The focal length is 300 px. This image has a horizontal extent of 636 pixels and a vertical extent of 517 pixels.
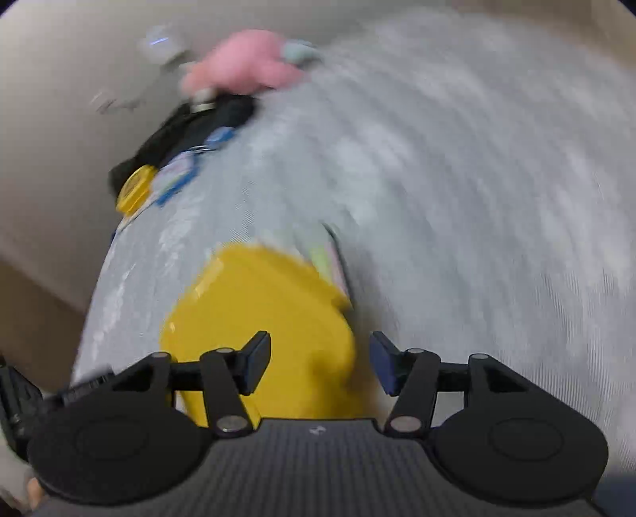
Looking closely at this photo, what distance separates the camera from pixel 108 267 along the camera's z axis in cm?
68.5

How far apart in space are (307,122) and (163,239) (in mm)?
378

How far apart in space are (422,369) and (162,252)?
56.6cm

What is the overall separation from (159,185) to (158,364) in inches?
28.87

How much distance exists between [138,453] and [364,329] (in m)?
0.227

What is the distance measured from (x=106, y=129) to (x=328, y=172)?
1271 mm

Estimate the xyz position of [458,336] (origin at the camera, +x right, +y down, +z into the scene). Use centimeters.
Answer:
(11.1, 5.3, 21.1)

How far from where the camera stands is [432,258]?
0.259 m

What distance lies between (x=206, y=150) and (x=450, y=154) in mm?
623

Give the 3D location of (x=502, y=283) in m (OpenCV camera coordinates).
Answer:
(0.154, 0.012, 0.213)

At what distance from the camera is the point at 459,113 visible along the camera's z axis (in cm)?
34.6

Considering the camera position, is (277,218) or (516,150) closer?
(516,150)

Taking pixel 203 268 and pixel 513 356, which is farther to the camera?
pixel 203 268

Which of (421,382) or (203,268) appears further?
(203,268)

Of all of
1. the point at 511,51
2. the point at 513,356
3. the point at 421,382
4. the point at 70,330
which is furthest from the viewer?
the point at 70,330

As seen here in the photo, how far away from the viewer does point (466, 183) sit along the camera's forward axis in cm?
28.3

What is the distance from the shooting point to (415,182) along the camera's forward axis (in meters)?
0.317

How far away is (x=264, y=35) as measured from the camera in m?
0.696

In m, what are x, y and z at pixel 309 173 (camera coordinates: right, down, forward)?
(-0.013, -0.143, 0.426)

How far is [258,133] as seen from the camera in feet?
2.038

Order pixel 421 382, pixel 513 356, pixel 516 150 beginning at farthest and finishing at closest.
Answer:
pixel 516 150 > pixel 513 356 > pixel 421 382

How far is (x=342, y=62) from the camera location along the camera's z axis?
0.684 meters

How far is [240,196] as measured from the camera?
1.602ft
